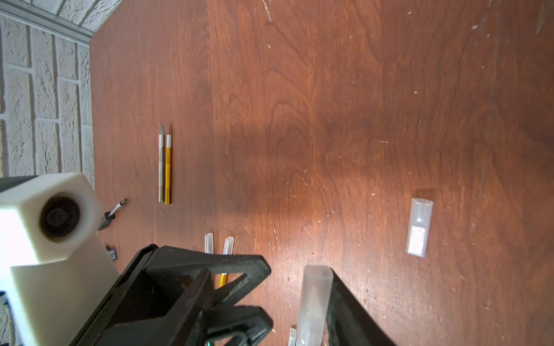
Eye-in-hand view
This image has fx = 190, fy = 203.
Distance of the carving knives at column 168, row 171 from the lens? A rough figure will do. Tell me briefly.
It's 33 cm away.
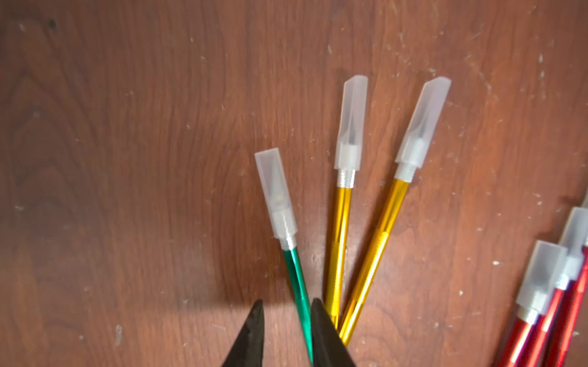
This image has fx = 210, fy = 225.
Distance of the whitish protective cap at column 273, row 187 from the lens? A rough figure will do. Tell me briefly.
It's 10 cm away.
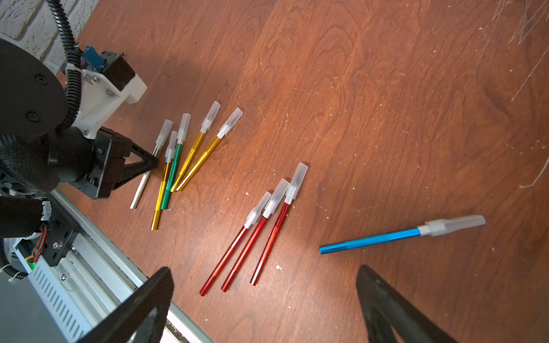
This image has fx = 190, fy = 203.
Distance of the surface at column 60, row 273 from the lens? A rough figure will do. Tell me briefly.
It's 30 cm away.
